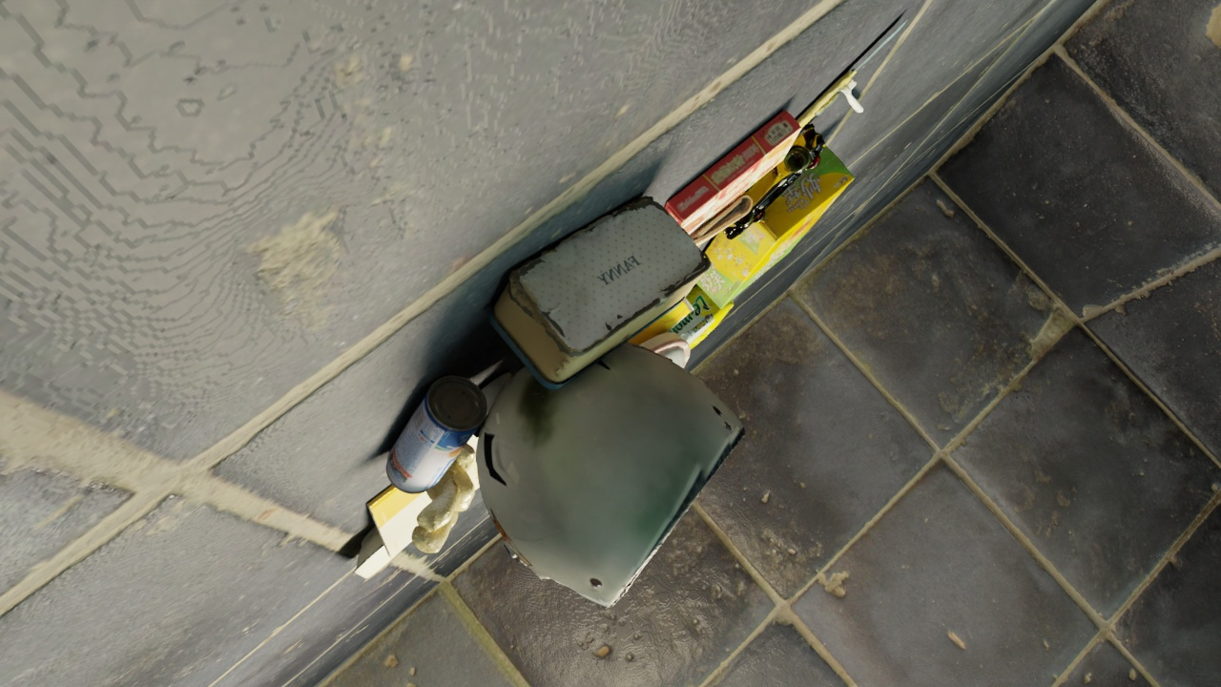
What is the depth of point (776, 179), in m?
0.956
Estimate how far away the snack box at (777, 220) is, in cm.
115.3
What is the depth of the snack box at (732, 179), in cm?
84.4
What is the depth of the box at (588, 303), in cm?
68.2
